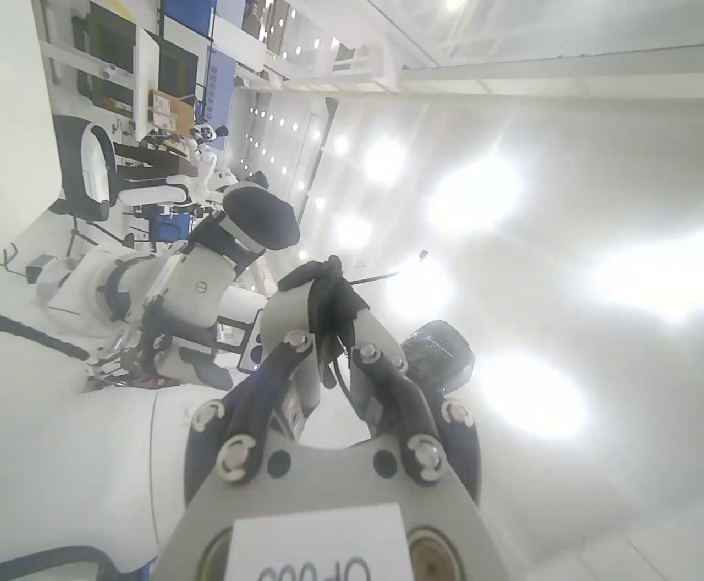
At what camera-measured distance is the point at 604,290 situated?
2338 millimetres

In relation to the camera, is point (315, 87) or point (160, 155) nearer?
point (160, 155)

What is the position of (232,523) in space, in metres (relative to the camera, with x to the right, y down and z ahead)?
(-0.024, 0.052, 0.055)

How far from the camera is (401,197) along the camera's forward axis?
14.473 ft

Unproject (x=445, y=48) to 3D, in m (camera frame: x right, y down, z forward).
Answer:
(1.626, -3.670, 3.747)

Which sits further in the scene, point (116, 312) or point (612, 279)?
point (612, 279)

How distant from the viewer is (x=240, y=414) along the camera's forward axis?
70 millimetres

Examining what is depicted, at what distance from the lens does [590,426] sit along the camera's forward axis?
7.945ft

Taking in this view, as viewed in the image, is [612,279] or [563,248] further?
[563,248]

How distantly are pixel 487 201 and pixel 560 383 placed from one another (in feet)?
7.45

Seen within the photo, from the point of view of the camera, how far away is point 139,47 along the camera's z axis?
1355 mm

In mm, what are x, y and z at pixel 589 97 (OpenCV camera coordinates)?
(2599, -1979, 2543)

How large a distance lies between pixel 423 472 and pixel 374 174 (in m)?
5.35

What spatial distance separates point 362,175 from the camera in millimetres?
5069

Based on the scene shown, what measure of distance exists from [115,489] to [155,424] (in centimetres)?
7.2

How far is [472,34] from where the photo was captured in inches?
133.85

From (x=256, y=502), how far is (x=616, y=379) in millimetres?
3509

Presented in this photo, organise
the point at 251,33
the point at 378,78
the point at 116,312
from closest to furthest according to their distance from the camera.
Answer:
1. the point at 116,312
2. the point at 378,78
3. the point at 251,33

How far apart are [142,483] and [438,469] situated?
1.350 feet

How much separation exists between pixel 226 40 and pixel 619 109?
6.34m

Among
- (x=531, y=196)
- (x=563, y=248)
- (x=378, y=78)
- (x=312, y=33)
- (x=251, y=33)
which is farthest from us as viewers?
(x=312, y=33)

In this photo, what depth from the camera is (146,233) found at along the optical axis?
3.62 m

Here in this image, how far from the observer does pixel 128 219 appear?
3425mm
